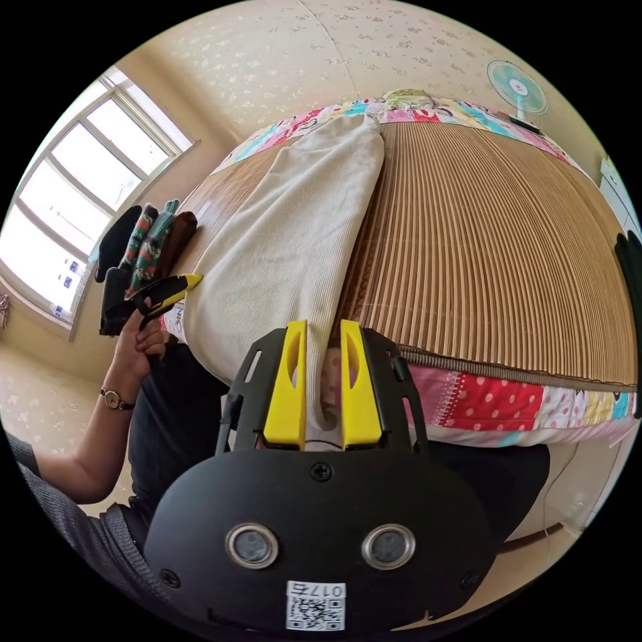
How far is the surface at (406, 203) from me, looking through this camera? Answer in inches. 8.3 inches
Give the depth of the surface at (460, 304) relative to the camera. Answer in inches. 6.0 inches
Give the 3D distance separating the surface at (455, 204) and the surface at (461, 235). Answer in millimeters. 66 millimeters
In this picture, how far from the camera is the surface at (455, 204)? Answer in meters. 0.187 meters
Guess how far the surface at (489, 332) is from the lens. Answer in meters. 0.133 meters
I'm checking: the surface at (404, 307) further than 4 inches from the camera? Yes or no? yes
